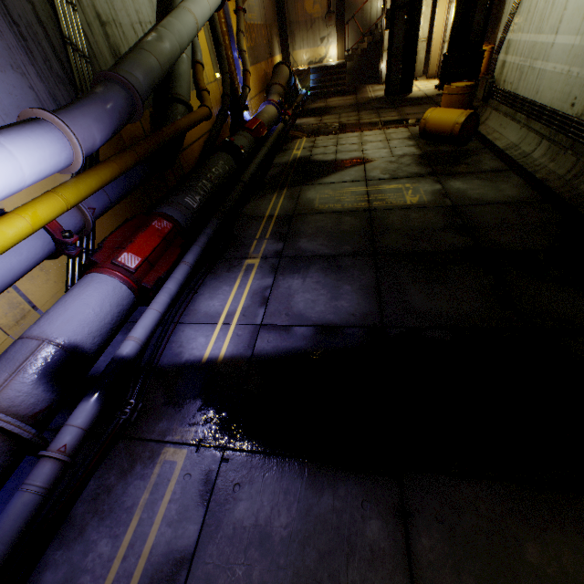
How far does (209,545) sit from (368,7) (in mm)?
23504

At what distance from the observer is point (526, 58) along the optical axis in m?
6.75

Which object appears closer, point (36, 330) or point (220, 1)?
point (36, 330)

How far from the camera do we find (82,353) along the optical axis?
314 centimetres

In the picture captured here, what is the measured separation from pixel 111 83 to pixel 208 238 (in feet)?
7.81

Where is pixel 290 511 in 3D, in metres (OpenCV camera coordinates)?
(-0.01, 1.68, 2.23)

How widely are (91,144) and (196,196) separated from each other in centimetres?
233

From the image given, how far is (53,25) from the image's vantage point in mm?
4133

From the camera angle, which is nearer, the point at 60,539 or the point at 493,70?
the point at 60,539

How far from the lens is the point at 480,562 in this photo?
74.8 inches

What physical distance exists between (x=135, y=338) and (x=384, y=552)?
10.2 ft

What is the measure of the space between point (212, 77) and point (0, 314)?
8.82 m

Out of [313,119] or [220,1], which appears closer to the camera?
[220,1]

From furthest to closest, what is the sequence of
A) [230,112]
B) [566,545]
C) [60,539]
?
[230,112] > [60,539] > [566,545]

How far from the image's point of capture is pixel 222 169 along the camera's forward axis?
6.77 m

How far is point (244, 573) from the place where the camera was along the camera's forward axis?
6.58ft

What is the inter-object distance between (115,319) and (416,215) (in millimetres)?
5036

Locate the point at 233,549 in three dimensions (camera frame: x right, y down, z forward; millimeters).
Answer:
(-425, 1860, 2107)

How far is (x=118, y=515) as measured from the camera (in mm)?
2363

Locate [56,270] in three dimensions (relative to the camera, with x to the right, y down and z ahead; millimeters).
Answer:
(-3364, -306, 4164)

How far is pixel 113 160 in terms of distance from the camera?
3.87 m

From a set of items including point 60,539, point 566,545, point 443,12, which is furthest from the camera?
point 443,12

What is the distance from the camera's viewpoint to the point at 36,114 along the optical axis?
292cm
